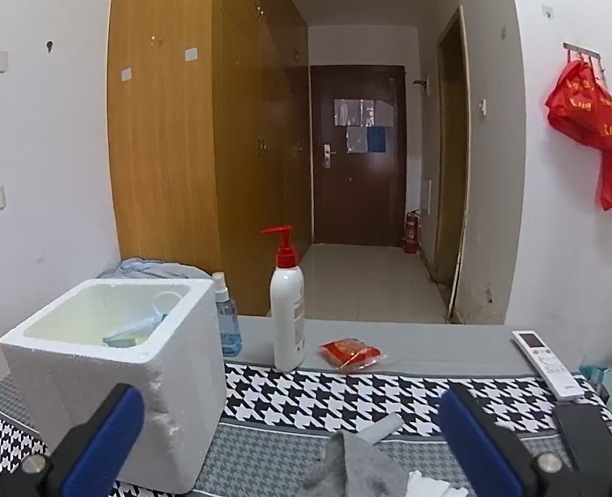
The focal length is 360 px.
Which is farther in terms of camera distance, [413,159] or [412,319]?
[413,159]

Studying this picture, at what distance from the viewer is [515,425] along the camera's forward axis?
338 millimetres

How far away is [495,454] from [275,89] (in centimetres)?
261.2

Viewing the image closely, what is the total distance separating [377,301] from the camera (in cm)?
255.7

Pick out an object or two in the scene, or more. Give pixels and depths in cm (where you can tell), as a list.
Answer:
- red packet (351,352): 48.6 cm
- white remote (549,363): 42.4 cm
- small grey roll (379,429): 34.8 cm
- blue spray bottle (226,323)
- white pump bottle (288,319): 45.9 cm
- grey sock (357,481): 23.9 cm

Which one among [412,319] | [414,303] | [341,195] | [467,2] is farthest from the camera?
[341,195]

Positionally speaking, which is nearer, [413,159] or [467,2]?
[467,2]

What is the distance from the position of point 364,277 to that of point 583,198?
207.2 cm

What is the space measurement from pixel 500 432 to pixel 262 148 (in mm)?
2212

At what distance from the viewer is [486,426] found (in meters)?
0.079

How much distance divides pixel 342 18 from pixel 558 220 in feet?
10.564

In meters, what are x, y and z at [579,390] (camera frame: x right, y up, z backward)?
(0.384, -0.182, -0.355)

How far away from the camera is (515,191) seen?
126.6cm

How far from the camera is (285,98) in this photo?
2704 mm

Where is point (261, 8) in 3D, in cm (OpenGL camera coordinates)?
(-26.7, 158.4, -194.0)

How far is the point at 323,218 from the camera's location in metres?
4.043

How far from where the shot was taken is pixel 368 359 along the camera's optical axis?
47.6 cm

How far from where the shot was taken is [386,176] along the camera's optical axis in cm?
380.9
